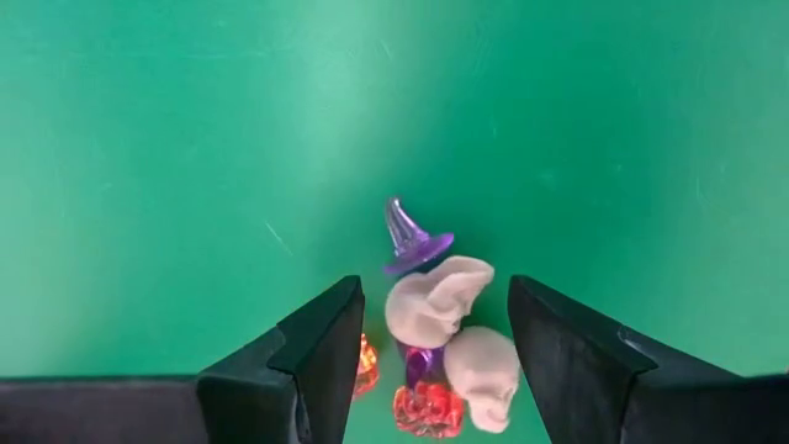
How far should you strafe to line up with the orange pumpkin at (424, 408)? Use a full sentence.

Lining my fingers up with the orange pumpkin at (424, 408) takes a sideways move of 3 millimetres to the left.

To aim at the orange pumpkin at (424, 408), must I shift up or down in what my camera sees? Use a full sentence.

To point straight at the orange pumpkin at (424, 408), the robot's hand shifts in its camera picture down.

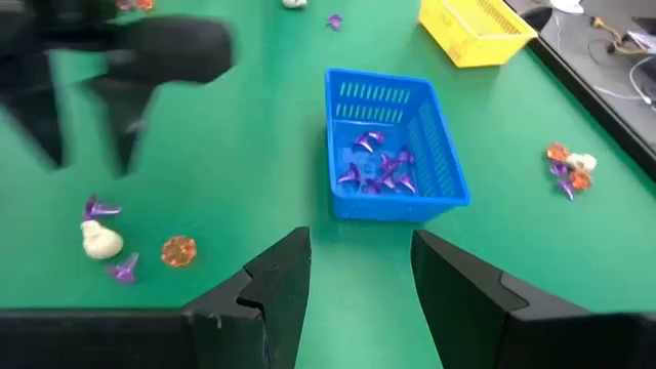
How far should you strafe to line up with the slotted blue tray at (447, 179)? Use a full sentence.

Lining my fingers up with the slotted blue tray at (447, 179) takes a sideways move of 89 millimetres to the right.

